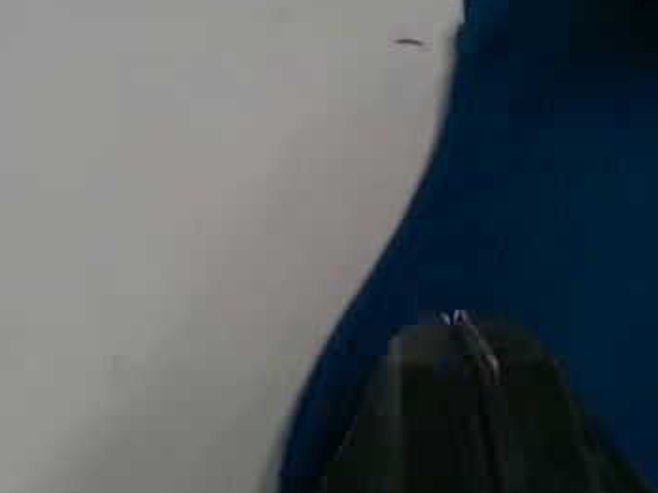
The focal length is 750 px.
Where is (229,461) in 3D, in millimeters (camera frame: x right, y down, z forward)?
(-16, 36, 126)

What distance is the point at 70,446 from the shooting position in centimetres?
12.8

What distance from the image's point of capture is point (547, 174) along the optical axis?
5.89 inches

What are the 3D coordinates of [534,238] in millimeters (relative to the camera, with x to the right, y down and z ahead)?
(39, -1, 141)

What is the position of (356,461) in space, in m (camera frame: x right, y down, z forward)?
(0.003, 0.020, 0.070)

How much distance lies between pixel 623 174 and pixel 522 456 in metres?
0.107

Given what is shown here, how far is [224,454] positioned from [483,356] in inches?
2.62

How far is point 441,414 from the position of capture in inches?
2.66

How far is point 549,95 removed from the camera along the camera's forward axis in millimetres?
163

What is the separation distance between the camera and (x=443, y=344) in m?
0.076

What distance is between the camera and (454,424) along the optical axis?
0.219 feet

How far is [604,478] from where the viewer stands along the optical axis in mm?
64

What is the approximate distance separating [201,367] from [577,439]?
0.273 feet

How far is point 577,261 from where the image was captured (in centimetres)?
14.1

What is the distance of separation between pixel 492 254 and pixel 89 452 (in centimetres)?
7.9

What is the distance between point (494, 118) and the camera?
157 mm
